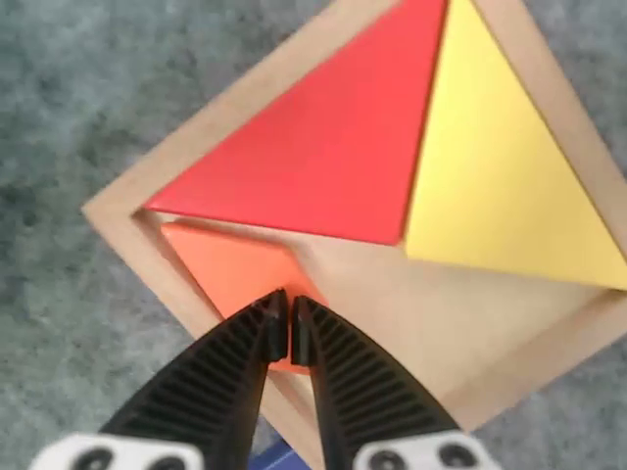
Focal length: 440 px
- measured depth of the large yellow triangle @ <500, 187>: 0.12 m
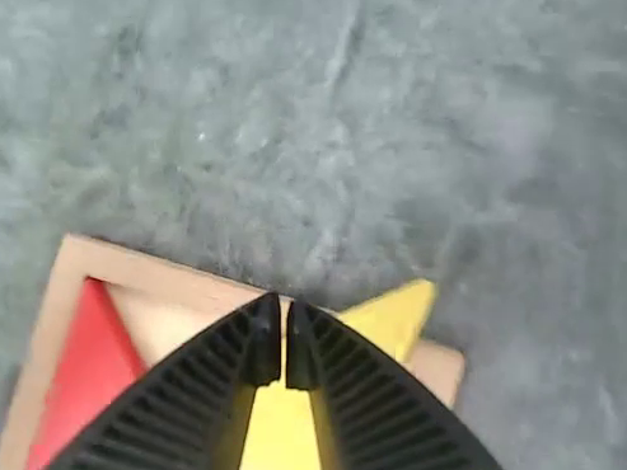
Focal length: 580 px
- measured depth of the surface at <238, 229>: 0.18 m
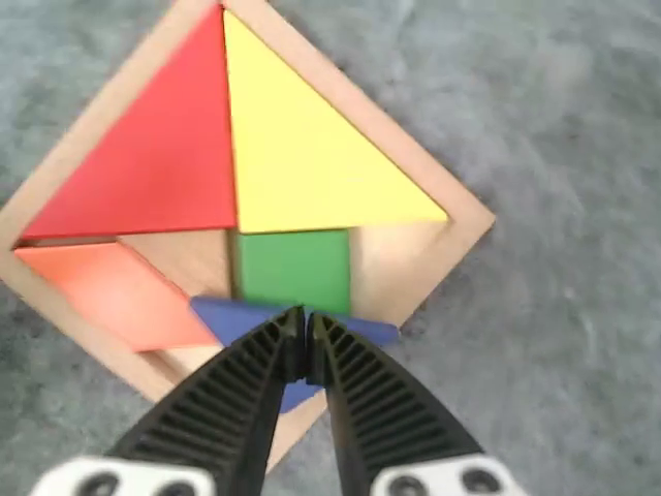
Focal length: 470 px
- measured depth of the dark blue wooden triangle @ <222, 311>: 0.15 m
